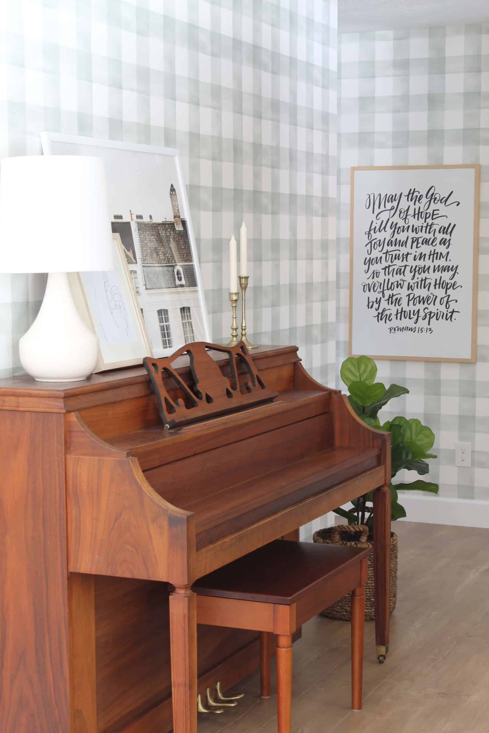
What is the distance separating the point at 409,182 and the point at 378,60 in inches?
26.4

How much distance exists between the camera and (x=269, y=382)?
303 cm

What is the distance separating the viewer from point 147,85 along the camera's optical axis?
2.91m

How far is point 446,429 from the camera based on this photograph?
4855 millimetres

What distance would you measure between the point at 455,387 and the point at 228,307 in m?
1.88

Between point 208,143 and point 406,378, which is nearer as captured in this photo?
point 208,143

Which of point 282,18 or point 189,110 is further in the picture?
point 282,18

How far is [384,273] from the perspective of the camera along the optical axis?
4.91 metres

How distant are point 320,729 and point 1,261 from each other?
1.63 metres

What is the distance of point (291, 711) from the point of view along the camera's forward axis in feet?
9.02

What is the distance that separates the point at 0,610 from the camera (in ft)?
7.18

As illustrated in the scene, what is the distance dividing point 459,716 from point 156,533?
1308mm

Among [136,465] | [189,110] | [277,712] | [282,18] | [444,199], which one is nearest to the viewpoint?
[136,465]

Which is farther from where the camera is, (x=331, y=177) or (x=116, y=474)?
(x=331, y=177)

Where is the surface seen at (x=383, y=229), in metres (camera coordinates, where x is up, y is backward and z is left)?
(0.74, -4.88, -0.75)

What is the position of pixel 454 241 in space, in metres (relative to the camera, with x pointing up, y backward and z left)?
(0.66, -4.75, -1.11)

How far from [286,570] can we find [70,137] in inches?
52.9

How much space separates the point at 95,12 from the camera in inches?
104

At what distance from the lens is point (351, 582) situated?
2670mm

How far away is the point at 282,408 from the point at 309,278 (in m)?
1.33

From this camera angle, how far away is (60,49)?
8.25 feet

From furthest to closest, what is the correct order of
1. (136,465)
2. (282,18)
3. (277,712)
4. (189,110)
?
(282,18), (189,110), (277,712), (136,465)

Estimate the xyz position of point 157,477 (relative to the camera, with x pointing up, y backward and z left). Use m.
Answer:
(-0.27, -2.21, 0.21)
